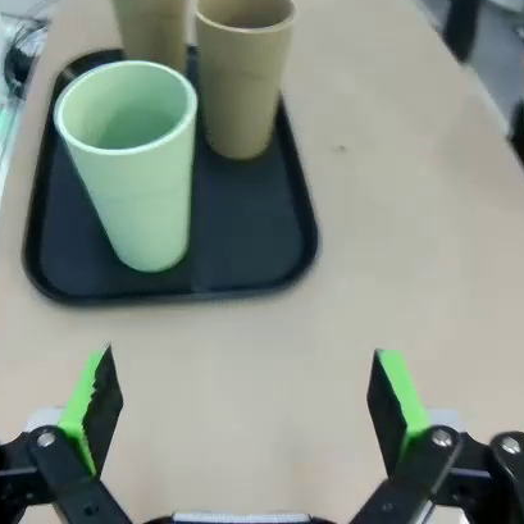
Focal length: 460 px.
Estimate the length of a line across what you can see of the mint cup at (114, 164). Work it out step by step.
Physical size ≈ 8.0 cm
Edge pixels: (71, 162), (192, 169)
Size in the image = √((192 − 71)² + (169 − 162)²) = 121 px
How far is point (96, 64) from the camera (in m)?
0.54
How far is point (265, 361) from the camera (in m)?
0.35
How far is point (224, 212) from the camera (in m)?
0.43
